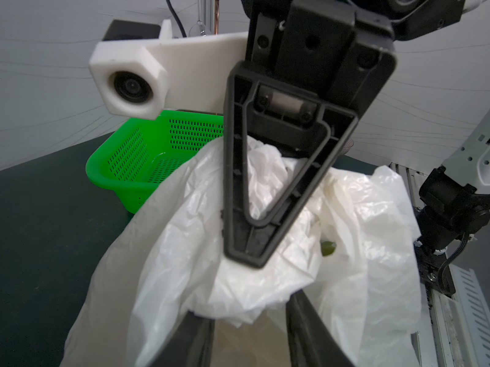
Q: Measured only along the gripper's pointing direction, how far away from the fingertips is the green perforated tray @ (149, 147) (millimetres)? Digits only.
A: 371
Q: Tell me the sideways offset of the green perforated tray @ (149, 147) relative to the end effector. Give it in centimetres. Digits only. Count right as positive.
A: -22.4
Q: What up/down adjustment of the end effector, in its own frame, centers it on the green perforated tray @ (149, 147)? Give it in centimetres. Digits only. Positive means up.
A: -6.1
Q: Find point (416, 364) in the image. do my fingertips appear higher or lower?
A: higher
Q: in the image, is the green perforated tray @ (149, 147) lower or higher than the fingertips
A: higher
